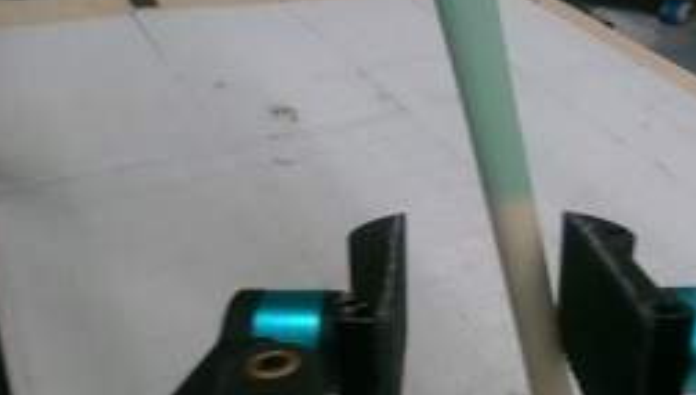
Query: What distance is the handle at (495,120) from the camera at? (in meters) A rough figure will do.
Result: ~0.08m.
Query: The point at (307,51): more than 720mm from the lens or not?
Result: Nope.
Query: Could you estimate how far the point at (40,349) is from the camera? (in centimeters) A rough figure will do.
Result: ~24cm.
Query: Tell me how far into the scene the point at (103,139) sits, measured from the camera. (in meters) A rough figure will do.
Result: ~0.36m.
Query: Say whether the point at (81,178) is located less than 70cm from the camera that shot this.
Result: Yep.
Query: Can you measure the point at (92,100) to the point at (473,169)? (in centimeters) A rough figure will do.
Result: ~23cm.
